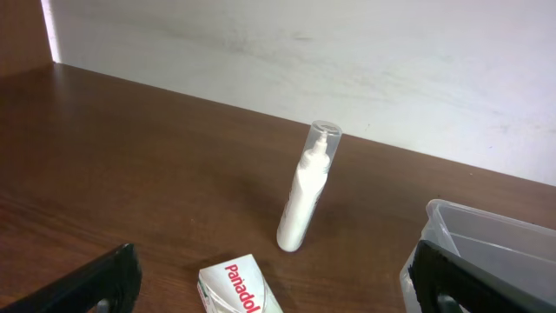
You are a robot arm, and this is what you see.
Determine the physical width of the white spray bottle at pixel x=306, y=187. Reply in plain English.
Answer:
The white spray bottle at pixel x=306, y=187: about 0.028 metres.
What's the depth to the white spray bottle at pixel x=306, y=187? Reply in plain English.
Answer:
The depth is 0.265 metres.
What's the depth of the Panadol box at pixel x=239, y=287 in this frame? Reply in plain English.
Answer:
Estimated at 0.231 metres.
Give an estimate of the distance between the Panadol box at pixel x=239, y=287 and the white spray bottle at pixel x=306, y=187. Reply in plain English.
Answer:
I'd say 0.103 metres.
